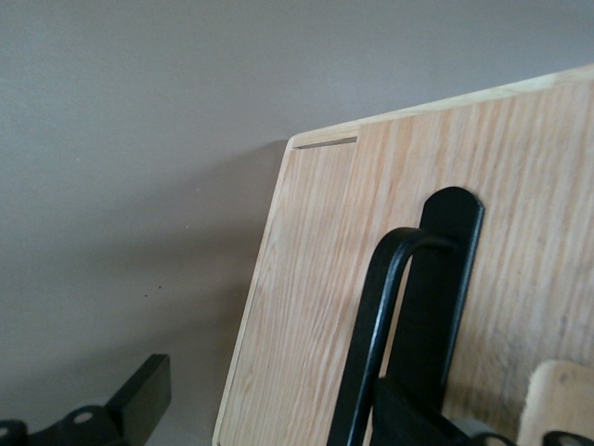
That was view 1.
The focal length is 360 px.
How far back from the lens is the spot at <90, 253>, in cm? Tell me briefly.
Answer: 30.5cm, roughly.
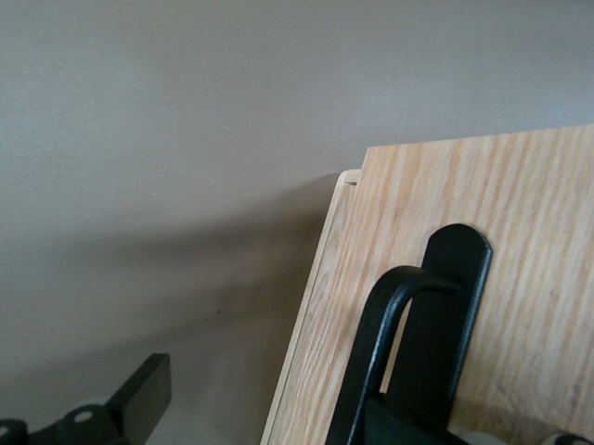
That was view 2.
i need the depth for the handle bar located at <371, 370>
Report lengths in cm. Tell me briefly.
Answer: It's roughly 13.3cm from the lens.
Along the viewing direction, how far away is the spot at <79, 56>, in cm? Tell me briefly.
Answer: Roughly 27.9cm.
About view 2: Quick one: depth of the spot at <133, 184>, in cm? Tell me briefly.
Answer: The spot at <133, 184> sits about 30.8cm away.
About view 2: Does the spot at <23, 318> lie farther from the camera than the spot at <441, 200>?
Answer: Yes
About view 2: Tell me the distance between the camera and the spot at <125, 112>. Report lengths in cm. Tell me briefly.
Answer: I'd estimate 29.8cm.
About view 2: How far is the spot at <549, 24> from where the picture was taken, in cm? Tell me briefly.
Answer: Its depth is about 51.9cm.
